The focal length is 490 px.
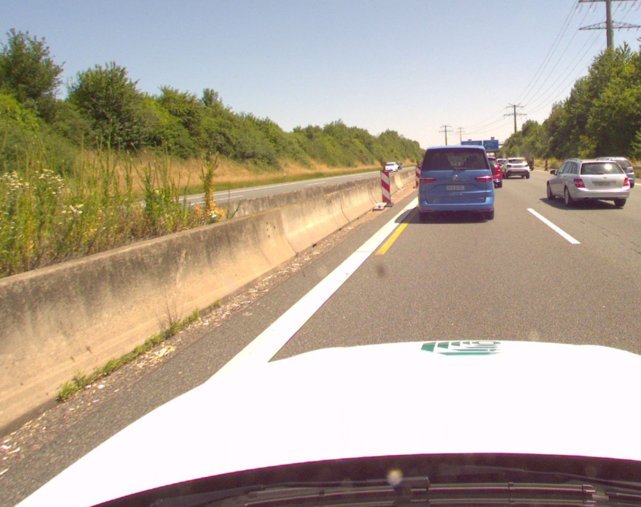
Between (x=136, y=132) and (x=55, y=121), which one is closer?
(x=55, y=121)

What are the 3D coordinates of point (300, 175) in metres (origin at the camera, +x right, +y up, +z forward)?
(-2.32, 10.05, 66.28)

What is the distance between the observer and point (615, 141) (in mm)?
39993

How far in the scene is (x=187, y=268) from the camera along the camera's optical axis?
5574 millimetres

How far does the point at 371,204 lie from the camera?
636 inches

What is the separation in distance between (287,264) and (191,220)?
1.70 meters

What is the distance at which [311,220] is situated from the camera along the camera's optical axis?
31.6 ft

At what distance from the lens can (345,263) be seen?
24.9ft

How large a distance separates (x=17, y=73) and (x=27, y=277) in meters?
39.7

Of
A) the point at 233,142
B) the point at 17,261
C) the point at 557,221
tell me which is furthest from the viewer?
the point at 233,142

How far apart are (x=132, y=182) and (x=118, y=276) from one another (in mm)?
1999

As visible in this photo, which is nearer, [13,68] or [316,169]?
[13,68]

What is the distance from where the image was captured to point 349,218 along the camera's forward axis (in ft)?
40.0

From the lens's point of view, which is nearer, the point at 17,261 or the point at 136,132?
the point at 17,261

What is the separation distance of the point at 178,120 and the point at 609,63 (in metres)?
52.4

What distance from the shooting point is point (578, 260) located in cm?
662

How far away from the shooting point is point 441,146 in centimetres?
1149

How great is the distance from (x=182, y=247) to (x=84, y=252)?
105 centimetres

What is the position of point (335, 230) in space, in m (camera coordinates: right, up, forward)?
(0.37, 0.48, 10.67)

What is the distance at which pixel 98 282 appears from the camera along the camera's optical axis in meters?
4.40

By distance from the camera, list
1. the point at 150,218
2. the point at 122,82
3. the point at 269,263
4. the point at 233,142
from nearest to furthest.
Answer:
the point at 150,218 < the point at 269,263 < the point at 122,82 < the point at 233,142

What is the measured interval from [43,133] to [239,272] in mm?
34785

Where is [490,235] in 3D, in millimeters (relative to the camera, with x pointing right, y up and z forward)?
(3243, 267, 9039)
